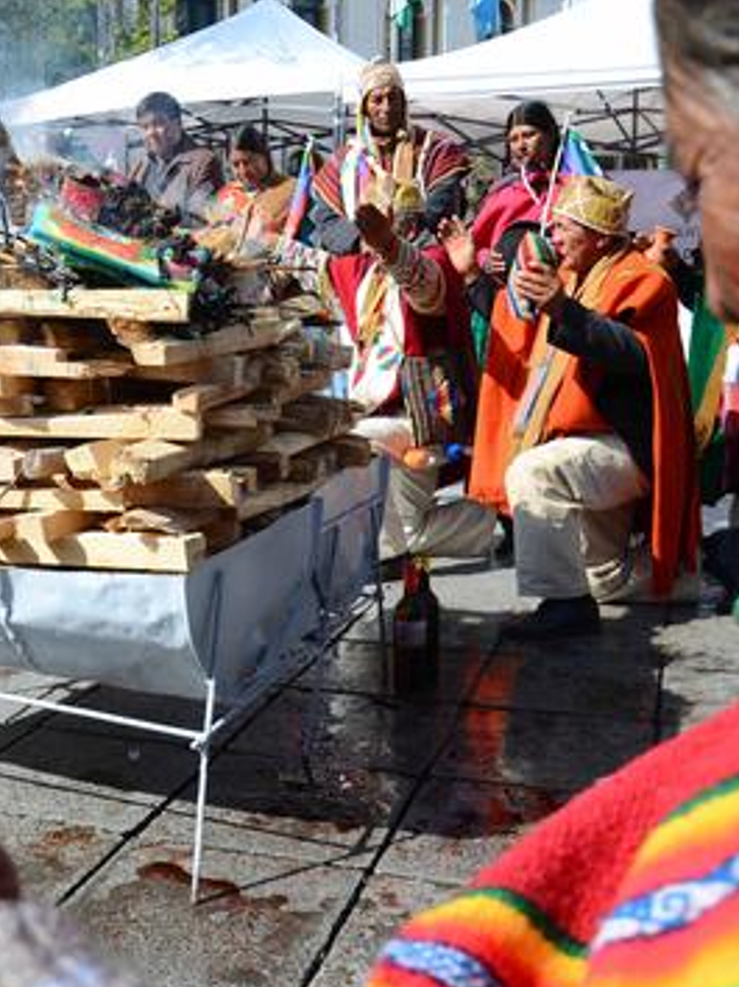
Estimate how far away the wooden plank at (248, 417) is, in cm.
352.3
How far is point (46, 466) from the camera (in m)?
3.24
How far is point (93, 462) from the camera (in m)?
3.18
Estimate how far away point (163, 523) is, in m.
3.20
